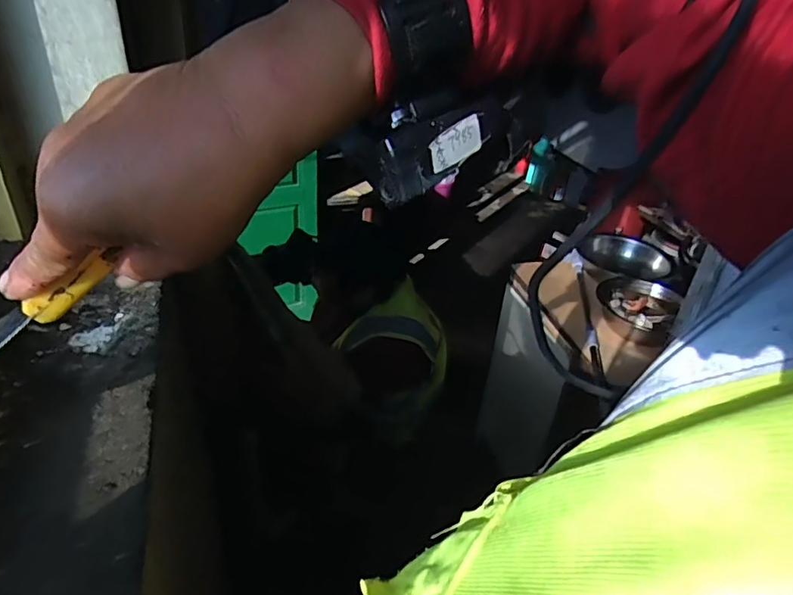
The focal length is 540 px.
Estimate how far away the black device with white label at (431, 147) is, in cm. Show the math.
Edge pixels: (375, 188), (499, 104)
Physical size ≈ 6.9 cm
Size in the image = √((499 - 375)² + (188 - 104)²) = 150 px
Distance = focal length × physical size / size in the image = 540 × 6.9 / 150 = 24.8 cm
